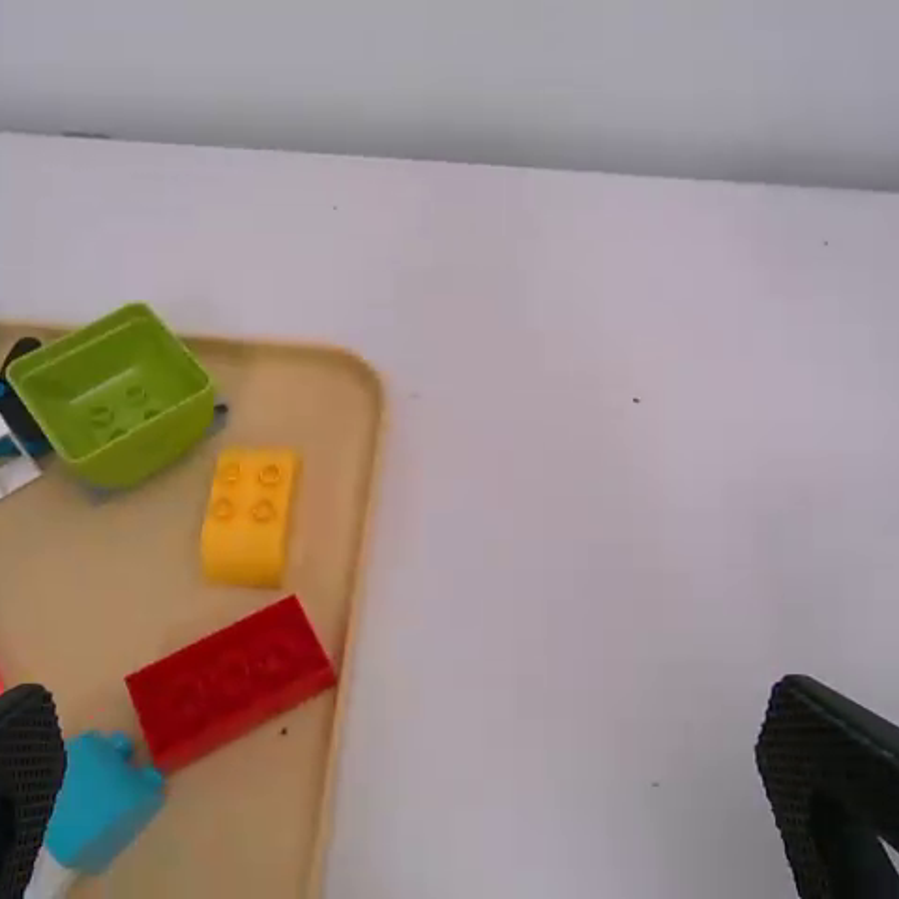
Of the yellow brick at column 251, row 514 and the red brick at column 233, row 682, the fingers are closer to the red brick.
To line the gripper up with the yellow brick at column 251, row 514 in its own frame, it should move 6.2 cm to the left and 7.5 cm down.
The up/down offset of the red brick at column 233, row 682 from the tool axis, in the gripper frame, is 10.7 cm down.
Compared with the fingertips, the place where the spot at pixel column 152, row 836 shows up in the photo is lower.
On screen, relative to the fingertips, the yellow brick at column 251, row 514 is higher.
